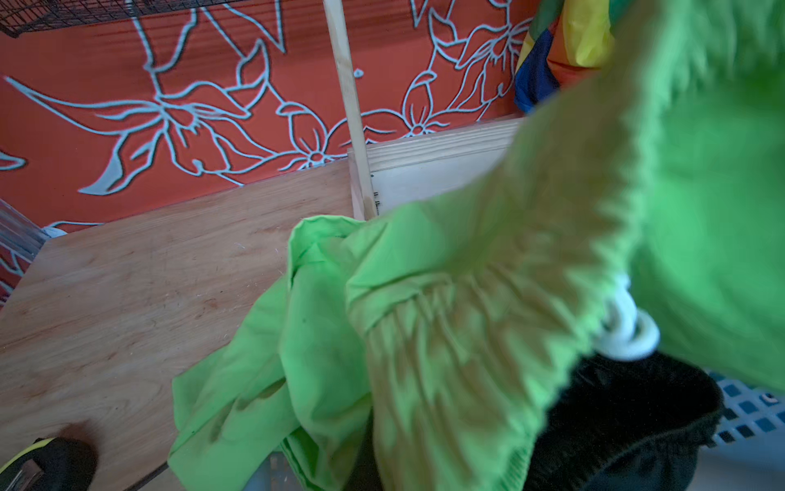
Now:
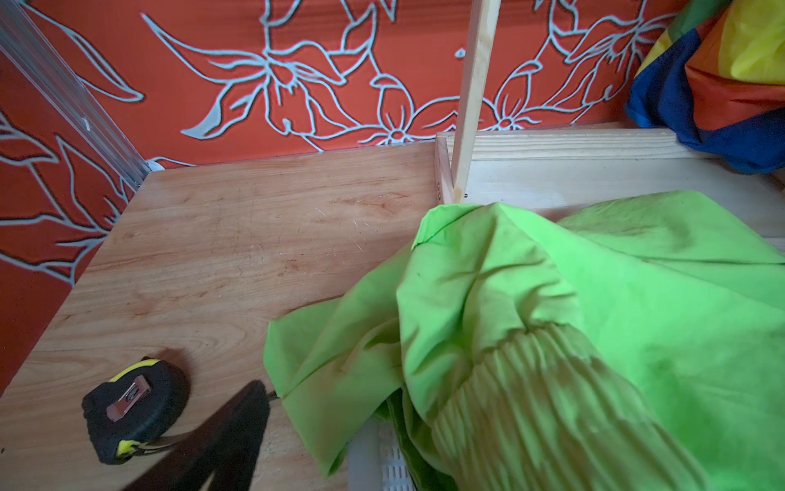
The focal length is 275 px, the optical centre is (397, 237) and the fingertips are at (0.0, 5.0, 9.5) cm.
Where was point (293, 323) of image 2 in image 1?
[199, 373]
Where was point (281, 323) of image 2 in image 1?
[185, 375]
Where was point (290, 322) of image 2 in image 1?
[195, 372]
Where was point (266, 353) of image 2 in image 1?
[176, 406]
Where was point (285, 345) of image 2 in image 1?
[190, 398]
